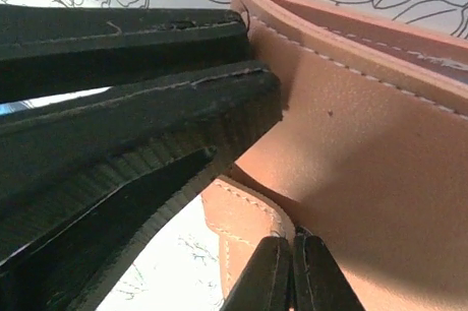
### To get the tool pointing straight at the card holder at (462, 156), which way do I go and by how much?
2.6 cm to the right, 3.5 cm up

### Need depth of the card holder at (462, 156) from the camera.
roughly 6.9 cm

